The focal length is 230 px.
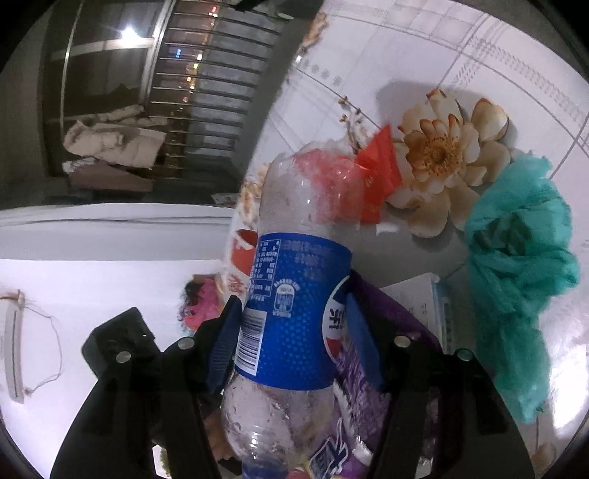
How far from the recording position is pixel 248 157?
1.933 m

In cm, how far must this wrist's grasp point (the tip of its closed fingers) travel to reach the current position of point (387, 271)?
8.3

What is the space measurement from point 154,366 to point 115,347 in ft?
0.390

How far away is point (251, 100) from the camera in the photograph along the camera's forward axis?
1897mm

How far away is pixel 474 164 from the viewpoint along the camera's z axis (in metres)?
0.099

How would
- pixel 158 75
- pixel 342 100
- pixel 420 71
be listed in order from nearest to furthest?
pixel 420 71 < pixel 342 100 < pixel 158 75

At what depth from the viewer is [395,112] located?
0.147 meters

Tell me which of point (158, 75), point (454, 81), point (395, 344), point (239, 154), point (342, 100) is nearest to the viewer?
point (395, 344)

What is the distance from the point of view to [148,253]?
116.3 cm

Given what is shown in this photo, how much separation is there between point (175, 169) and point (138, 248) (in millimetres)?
1389

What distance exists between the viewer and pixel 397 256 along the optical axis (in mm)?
157

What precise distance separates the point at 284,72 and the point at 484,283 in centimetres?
182.3

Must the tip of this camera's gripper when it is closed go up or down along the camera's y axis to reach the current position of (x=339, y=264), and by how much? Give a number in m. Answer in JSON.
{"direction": "up", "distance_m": 0.026}

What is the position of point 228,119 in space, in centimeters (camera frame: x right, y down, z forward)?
(-66.0, -127.7, 203.0)

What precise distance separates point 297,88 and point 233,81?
205.2 cm

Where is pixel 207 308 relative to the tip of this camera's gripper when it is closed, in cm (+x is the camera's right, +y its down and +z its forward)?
(-53.4, 37.3, 118.5)

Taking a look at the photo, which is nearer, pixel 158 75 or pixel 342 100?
pixel 342 100

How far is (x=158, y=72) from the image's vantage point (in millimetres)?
1333

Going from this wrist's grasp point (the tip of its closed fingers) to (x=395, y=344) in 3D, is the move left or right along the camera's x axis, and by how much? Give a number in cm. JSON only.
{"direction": "right", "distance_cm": 3.8}

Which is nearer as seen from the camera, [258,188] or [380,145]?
[380,145]

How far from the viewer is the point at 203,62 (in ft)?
4.759

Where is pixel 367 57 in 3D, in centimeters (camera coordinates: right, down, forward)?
(7.4, -18.3, 15.7)

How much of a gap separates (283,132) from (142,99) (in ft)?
7.143

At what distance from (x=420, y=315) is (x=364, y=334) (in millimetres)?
44

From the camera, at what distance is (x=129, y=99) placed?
145.5 centimetres

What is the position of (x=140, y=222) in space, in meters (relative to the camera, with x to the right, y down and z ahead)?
(-0.975, -0.135, 1.226)

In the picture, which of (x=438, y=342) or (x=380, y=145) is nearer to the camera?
(x=438, y=342)
